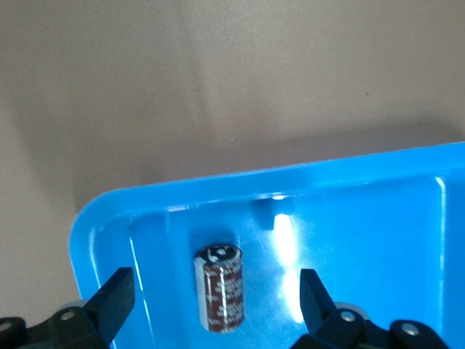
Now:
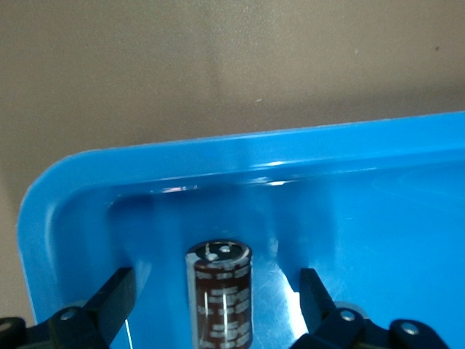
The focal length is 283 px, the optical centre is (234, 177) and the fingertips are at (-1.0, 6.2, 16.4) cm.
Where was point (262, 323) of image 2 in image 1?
[249, 304]
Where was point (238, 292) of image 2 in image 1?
[235, 282]
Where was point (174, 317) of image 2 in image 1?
[184, 303]
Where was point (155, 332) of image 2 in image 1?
[170, 315]
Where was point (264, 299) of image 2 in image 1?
[250, 287]
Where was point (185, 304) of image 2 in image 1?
[194, 293]
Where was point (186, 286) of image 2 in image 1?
[194, 281]
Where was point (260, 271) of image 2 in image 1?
[248, 266]
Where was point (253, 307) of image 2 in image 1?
[244, 292]
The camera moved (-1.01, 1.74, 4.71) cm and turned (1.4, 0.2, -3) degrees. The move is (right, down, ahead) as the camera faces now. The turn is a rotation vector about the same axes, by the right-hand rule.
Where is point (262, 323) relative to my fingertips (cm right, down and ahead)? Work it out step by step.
Match in image 1: (249, 304)
Lens distortion: small
Corrected for the turn = (249, 304) rotated by (-1.4, -0.2, 3) degrees = (241, 313)
Parallax in x = 241 - 262 = -21 px
Pixels from centre = 241 - 234 = 7 px
Depth = (focal length * move right - pixels from centre * move ahead) / parallax = (283 * (-1.01) - 7 * 4.71) / (-21) = (-285.83 - 32.97) / (-21) = -318.8 / (-21) = 15.2 cm
Right of the camera = (x - centre x) * depth / focal length = (262 - 234) * 15.2 / 283 = 1.5 cm
Down from the camera = (y - centre y) * depth / focal length = (323 - 177) * 15.2 / 283 = 7.8 cm
From the fingertips = (right, down, depth) - fingertips = (1.5, 7.8, 15.2) - (-1.0, 6.2, 16.4) = (2.5, 1.6, -1.2) cm
Is that point where the fingertips would close? maybe
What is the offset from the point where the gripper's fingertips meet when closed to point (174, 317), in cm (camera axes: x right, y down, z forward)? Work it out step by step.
Match in image 1: (184, 303)
Lens distortion: small
Corrected for the turn = (184, 303) rotated by (-1.4, -0.2, 3) degrees = (176, 309)
Parallax in y = 309 - 317 = -8 px, too small to triangulate
Depth by eye ≈ 15.0 cm
Right of the camera = (x - centre x) * depth / focal length = (174 - 234) * 15.0 / 283 = -3.2 cm
Down from the camera = (y - centre y) * depth / focal length = (317 - 177) * 15.0 / 283 = 7.4 cm
From the fingertips = (right, down, depth) - fingertips = (-3.2, 7.4, 15.0) - (-1.0, 6.2, 16.4) = (-2.2, 1.2, -1.4) cm
Is that point where the fingertips would close? maybe
